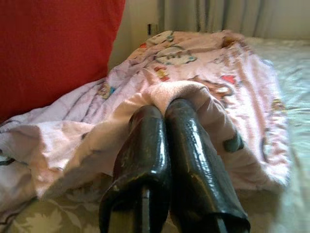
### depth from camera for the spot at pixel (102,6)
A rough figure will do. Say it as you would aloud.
twenty-four inches

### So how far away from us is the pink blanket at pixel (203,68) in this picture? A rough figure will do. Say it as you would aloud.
thirty-five inches

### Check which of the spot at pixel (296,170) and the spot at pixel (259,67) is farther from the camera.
the spot at pixel (259,67)

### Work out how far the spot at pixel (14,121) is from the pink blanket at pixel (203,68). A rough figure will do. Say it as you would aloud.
twenty-nine inches

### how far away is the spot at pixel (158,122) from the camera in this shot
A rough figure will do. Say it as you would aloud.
three inches

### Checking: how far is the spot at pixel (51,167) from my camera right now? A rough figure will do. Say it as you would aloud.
sixteen inches

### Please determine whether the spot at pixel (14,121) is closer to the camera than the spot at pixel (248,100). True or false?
true

